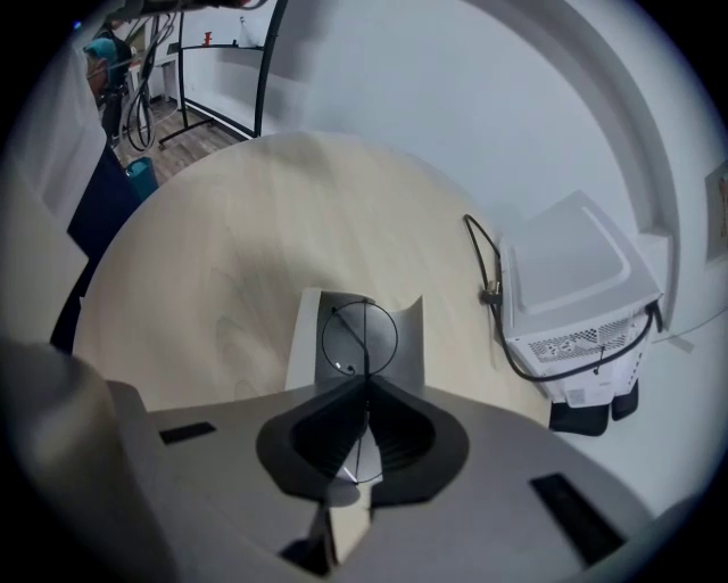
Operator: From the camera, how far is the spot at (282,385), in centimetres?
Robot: 11.2 cm.
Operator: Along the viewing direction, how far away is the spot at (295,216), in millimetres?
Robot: 162 mm.
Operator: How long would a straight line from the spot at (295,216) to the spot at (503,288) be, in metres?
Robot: 0.364 m.
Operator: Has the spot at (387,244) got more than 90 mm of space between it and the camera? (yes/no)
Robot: Yes.
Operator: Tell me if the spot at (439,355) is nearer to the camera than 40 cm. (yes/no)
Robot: Yes.
